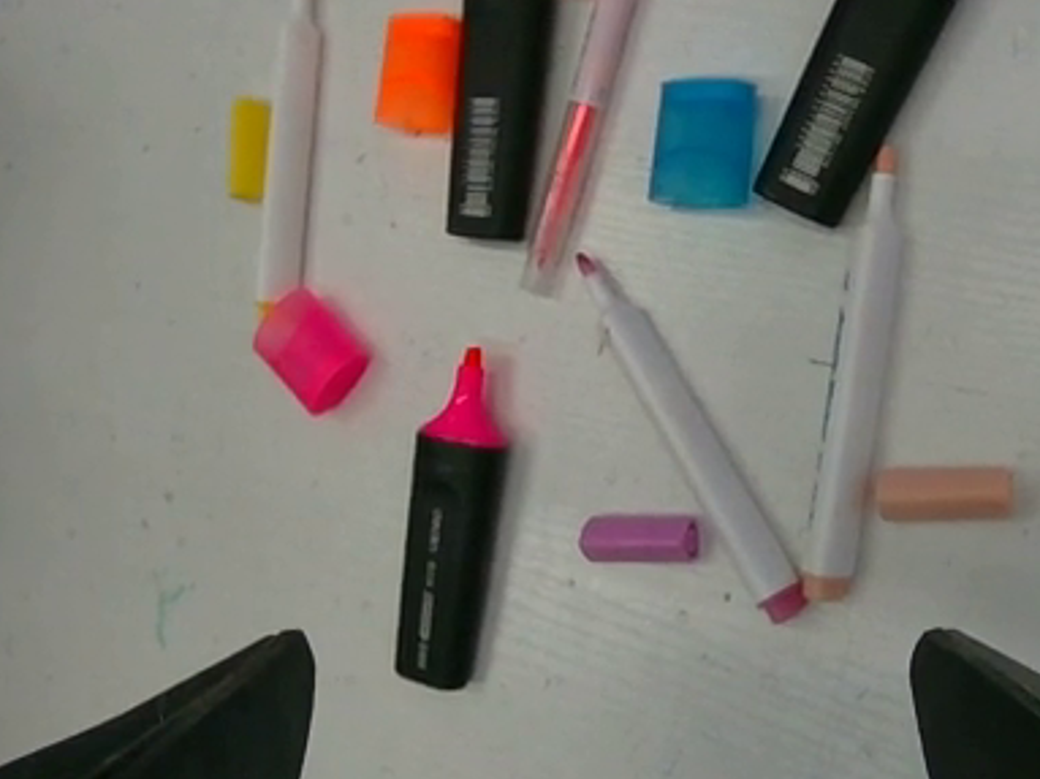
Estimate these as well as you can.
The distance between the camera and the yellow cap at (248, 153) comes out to 13 inches.
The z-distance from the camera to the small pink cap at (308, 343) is 13 inches.
